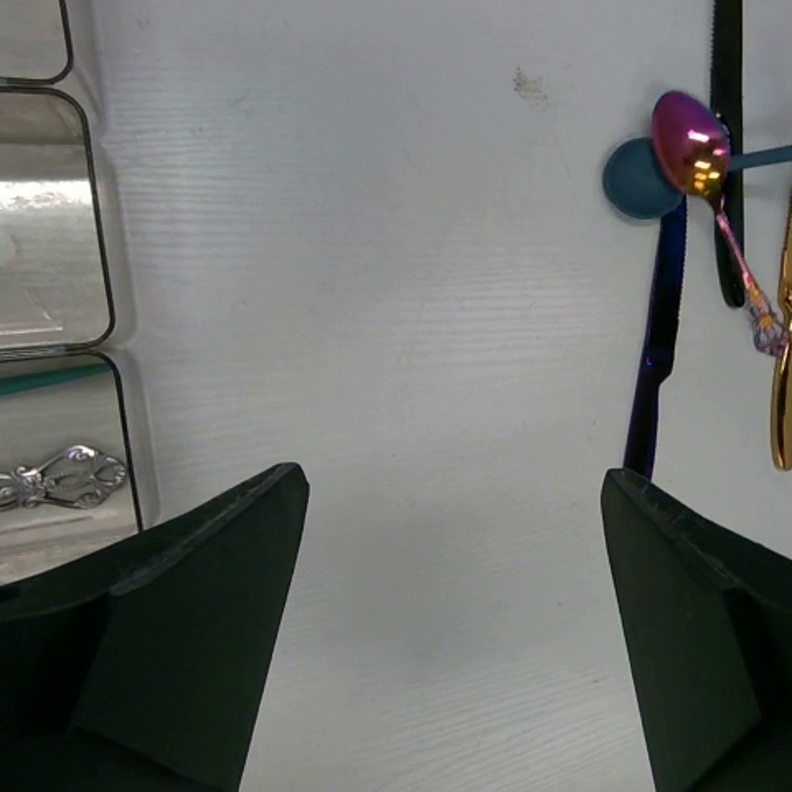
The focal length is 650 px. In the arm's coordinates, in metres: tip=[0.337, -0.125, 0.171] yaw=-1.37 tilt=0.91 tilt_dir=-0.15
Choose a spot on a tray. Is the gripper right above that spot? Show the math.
Tray: pixel (113, 315)
Spot straight below the gripper: (327, 427)
Error right in the picture ≈ -0.085 m
Error up in the picture ≈ 0.046 m
Picture right, in the arm's axes = (cos(yaw), sin(yaw)) = (cos(-1.37), sin(-1.37)) = (0.199, -0.980)
Picture up, in the arm's axes = (-sin(yaw), cos(yaw)) = (0.980, 0.199)
Move = error right * picture right + error up * picture up = -0.085 * (0.199, -0.980) + 0.046 * (0.980, 0.199) = (0.028, 0.092) m
Target = tip + move = (0.337, -0.125) + (0.028, 0.092) = (0.365, -0.033) m
Distance to move = sqrt(0.028^2 + 0.092^2) = 0.096 m
Lined up (within 0.02 m)? 0.096 >= 0.02, so no
